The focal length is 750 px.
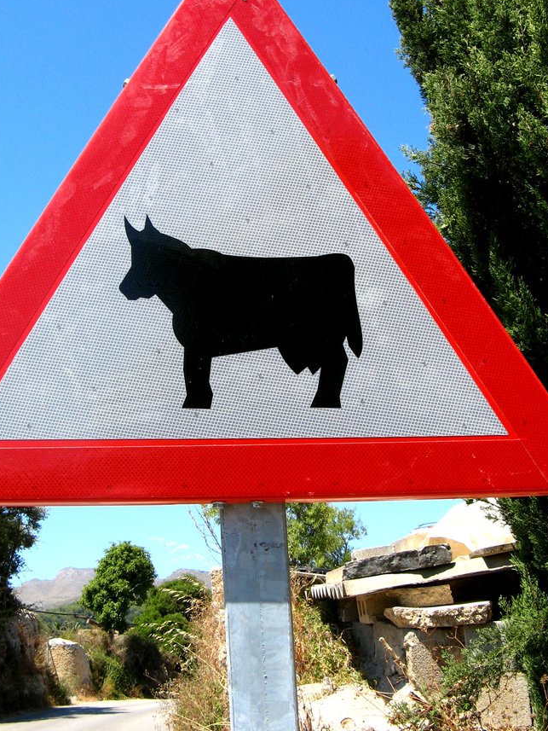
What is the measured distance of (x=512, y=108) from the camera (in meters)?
3.16

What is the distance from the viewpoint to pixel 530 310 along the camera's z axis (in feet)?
9.61

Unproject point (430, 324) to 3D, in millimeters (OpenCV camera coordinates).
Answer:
(281, -74, 1345)

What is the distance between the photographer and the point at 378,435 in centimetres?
126

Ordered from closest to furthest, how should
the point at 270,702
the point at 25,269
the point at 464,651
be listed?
the point at 270,702 < the point at 25,269 < the point at 464,651

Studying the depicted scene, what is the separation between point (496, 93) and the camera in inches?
123

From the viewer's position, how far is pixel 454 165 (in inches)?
130

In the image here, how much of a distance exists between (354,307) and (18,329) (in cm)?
59

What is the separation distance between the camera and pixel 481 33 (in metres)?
3.26

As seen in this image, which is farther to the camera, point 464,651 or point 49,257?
point 464,651

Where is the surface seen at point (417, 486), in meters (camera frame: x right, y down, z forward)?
(0.24, 0.20, 1.25)

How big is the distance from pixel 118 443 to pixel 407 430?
0.48 metres

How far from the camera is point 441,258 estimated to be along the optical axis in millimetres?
1378

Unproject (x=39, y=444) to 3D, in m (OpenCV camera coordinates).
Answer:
(-0.39, 0.13, 1.22)

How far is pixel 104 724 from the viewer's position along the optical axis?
14126 millimetres

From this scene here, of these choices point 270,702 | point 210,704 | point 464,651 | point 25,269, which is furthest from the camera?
point 210,704

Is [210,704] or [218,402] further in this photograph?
[210,704]

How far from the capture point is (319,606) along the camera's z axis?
24.4 feet

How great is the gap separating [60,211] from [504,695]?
3.63m

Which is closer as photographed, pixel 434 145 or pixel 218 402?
pixel 218 402

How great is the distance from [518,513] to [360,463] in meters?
1.91

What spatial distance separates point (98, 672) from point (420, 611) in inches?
961

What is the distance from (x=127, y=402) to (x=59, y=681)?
2438cm
